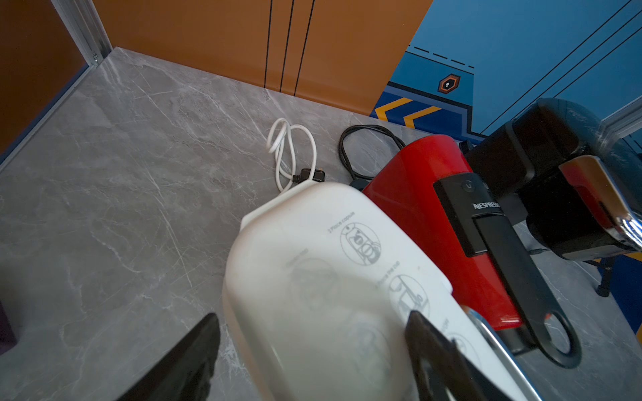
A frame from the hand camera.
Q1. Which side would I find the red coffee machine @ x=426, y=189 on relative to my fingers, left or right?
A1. right

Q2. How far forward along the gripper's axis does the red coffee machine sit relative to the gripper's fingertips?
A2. around 15.1 centimeters

